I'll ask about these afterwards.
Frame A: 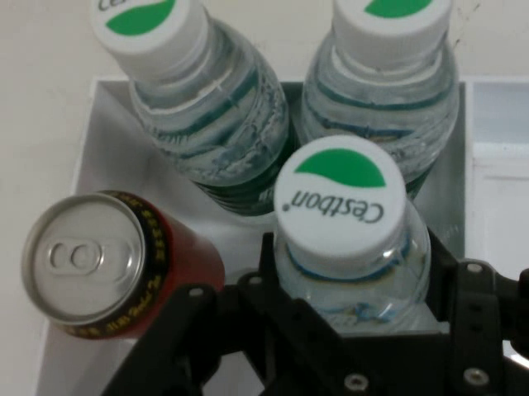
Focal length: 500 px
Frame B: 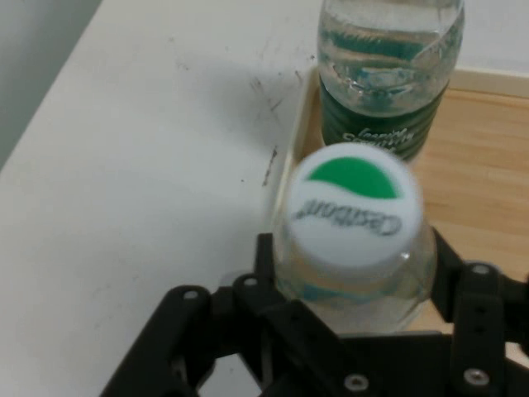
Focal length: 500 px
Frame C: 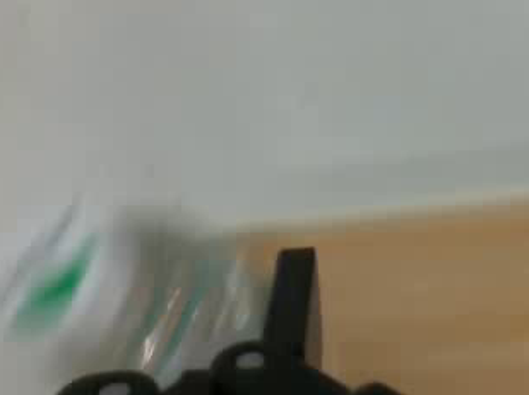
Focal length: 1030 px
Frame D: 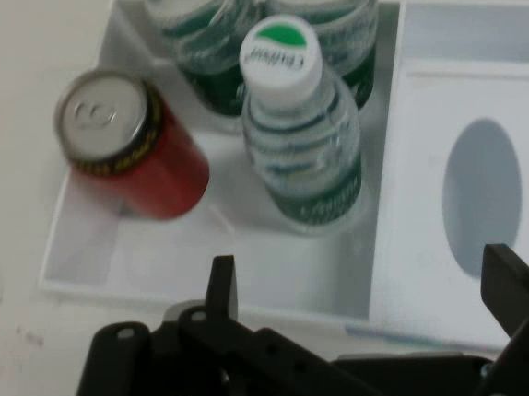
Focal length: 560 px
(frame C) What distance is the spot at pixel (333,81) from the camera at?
The spot at pixel (333,81) sits 18.0 inches from the camera.
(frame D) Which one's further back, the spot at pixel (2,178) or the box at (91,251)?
Checking the spot at pixel (2,178) against the box at (91,251), the farther from the camera turns out to be the spot at pixel (2,178).
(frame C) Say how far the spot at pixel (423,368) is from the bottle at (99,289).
The bottle at (99,289) lies at a distance from the spot at pixel (423,368) of about 7.3 inches.
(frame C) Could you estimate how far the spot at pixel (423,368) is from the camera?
The distance between the lens and the spot at pixel (423,368) is 15.9 inches.
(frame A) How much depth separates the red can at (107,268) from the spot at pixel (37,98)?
The depth gap between the red can at (107,268) and the farther spot at pixel (37,98) is 6.5 inches.
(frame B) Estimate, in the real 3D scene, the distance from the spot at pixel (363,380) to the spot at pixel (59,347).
The distance separating the spot at pixel (363,380) and the spot at pixel (59,347) is roughly 10.2 inches.
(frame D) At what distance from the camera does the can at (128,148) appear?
From where the picture was taken, the can at (128,148) is about 11.9 inches away.
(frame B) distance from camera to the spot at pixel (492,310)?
From where the picture was taken, the spot at pixel (492,310) is about 4.5 inches away.
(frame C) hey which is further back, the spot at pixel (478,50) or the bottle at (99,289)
As for the spot at pixel (478,50) and the bottle at (99,289), the farther away is the spot at pixel (478,50).
